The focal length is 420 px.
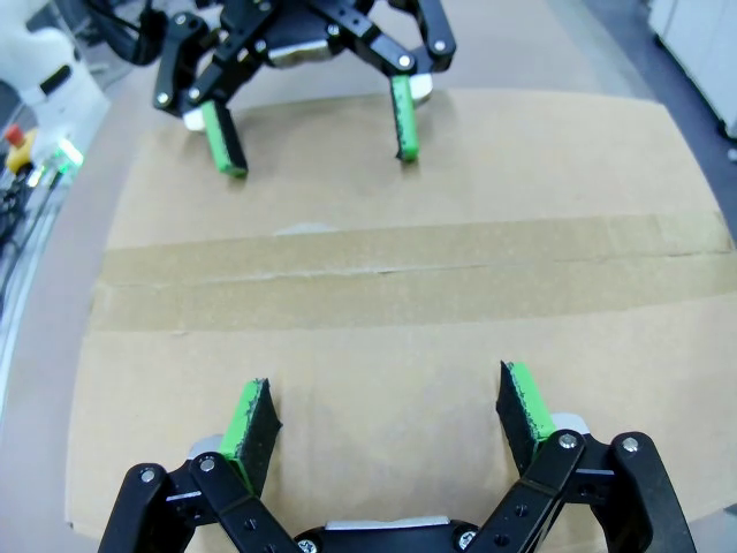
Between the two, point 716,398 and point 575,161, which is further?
point 575,161

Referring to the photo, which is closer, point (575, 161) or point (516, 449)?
point (516, 449)

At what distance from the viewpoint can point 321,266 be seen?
0.582ft

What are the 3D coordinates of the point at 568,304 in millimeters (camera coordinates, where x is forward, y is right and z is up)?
(160, 83, -8)

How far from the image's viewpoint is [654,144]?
198 mm

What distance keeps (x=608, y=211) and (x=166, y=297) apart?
21.4 cm

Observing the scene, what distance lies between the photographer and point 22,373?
284mm

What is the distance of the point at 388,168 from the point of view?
0.660 feet

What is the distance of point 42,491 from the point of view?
233mm

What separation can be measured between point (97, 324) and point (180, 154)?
110mm

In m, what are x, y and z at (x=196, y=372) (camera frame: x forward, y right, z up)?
(0.161, -0.070, -0.036)

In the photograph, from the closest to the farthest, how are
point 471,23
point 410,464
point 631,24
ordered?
point 410,464 → point 471,23 → point 631,24

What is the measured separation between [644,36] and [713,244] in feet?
8.976

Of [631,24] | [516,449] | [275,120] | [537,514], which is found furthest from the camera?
[631,24]

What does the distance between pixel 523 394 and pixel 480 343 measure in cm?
4.1

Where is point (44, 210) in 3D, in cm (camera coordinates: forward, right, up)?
(52.5, -51.9, 12.0)

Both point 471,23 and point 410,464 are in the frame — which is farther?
point 471,23

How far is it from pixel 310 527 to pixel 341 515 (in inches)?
0.47

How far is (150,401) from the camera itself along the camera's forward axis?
15.6 cm

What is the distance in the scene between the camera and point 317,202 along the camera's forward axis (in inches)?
7.70

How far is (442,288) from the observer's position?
0.168 meters

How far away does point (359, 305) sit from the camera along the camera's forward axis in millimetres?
168

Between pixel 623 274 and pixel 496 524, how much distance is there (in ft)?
0.456
